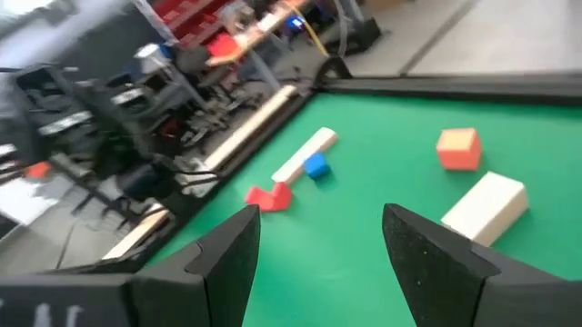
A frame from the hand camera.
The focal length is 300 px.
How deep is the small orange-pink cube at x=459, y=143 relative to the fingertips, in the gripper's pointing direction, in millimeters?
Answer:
Approx. 177 mm.
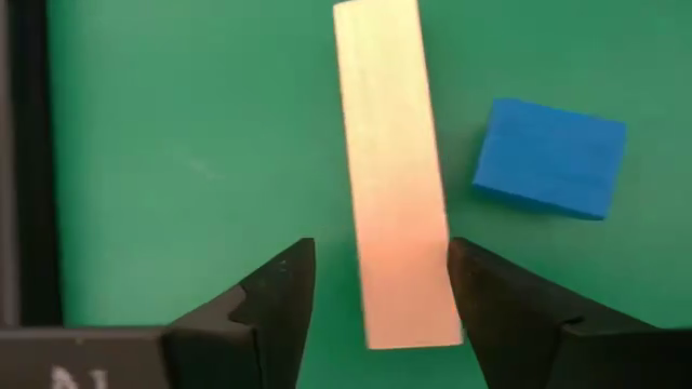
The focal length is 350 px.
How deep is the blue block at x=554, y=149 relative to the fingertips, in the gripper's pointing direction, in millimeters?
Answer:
Approx. 10 mm.
